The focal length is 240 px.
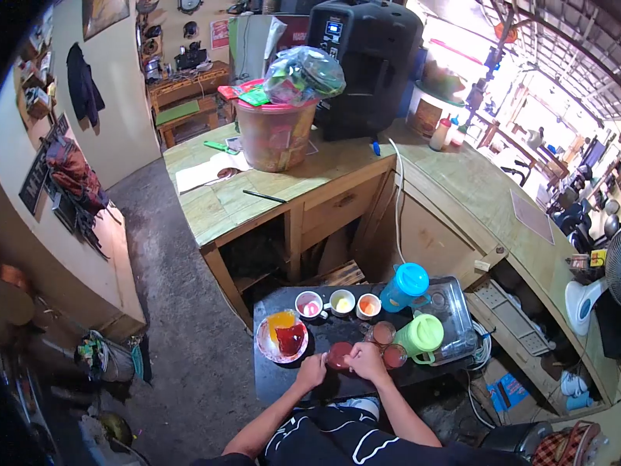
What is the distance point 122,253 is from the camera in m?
1.354

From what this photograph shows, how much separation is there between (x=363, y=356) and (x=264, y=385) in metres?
0.352

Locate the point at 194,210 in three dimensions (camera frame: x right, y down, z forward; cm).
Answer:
(-32.9, -6.2, 61.4)

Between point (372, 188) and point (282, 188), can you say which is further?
point (372, 188)

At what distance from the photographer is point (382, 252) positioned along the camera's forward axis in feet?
3.667

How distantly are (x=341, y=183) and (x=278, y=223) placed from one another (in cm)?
24.7

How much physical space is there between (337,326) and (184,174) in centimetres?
70.8

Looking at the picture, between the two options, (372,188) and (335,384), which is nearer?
(335,384)

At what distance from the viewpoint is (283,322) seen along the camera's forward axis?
697 mm

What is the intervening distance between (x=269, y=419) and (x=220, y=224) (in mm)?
487

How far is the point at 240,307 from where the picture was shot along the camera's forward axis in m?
0.950

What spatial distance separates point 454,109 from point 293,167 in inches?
28.56

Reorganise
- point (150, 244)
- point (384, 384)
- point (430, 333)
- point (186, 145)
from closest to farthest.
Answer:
point (384, 384) → point (430, 333) → point (186, 145) → point (150, 244)

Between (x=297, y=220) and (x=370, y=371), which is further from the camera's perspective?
(x=297, y=220)

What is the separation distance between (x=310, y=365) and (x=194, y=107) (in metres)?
2.645

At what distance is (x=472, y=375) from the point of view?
104.1cm

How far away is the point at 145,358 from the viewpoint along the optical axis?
3.539 feet

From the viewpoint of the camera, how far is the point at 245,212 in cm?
63.0

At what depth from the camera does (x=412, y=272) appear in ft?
2.184

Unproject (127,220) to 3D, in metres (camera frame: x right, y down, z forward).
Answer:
(-1.669, -0.111, 1.694)

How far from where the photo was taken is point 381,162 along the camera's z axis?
84.3 centimetres

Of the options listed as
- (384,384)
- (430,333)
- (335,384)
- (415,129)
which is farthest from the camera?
(415,129)

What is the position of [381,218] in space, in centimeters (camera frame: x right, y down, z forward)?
(32.2, -6.7, 105.3)
